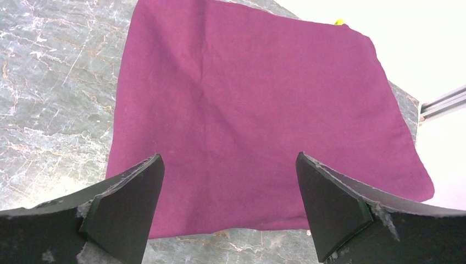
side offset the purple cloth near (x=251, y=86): right by 0.027m
